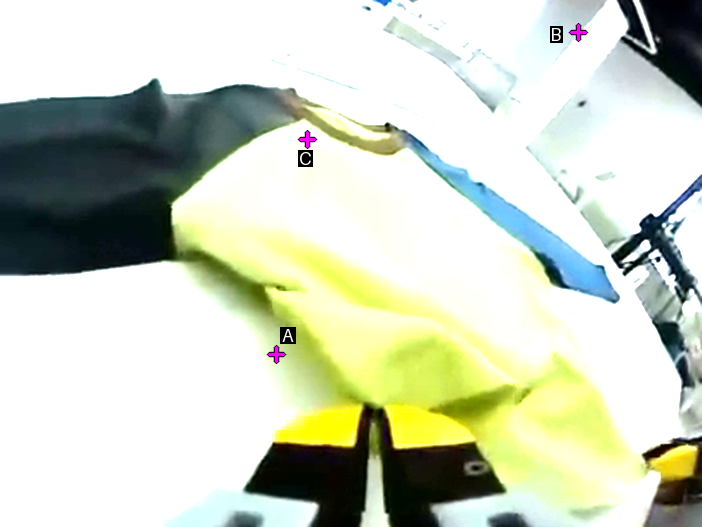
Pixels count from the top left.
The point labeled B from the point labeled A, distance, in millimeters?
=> 4834
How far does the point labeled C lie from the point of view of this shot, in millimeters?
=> 269
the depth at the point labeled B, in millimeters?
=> 3052
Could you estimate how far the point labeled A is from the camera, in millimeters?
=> 150
